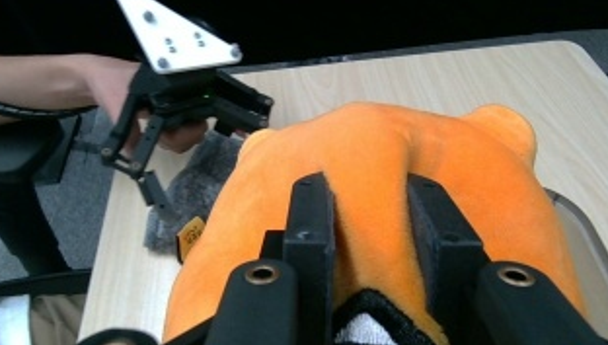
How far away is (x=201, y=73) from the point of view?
33.3 cm

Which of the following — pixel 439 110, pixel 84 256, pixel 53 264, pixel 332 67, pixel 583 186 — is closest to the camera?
pixel 583 186

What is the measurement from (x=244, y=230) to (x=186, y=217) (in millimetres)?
294

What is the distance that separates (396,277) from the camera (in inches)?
3.25

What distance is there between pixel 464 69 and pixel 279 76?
0.239 m

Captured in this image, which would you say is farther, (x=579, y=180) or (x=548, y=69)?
(x=548, y=69)

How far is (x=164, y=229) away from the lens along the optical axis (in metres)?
0.382

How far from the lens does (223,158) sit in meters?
0.443

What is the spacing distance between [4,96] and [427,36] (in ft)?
3.650

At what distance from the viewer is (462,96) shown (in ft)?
1.667

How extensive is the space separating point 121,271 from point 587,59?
606 mm

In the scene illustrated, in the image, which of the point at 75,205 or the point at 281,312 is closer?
the point at 281,312

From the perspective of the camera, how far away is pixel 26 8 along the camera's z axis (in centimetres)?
112.4

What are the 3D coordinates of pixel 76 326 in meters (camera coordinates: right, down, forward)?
(-0.235, 0.160, 0.446)

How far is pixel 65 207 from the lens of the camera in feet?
4.133

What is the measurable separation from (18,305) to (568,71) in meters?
0.697

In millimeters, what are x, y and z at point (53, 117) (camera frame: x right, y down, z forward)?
(-247, -54, 427)

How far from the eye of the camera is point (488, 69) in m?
0.536

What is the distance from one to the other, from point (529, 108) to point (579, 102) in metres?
0.064

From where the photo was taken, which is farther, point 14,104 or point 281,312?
point 14,104

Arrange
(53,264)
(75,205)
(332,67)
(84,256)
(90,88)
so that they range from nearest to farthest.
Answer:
(90,88), (332,67), (53,264), (84,256), (75,205)

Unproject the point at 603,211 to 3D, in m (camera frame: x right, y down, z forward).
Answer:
(0.290, 0.038, 0.396)

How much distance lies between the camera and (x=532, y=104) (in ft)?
1.618
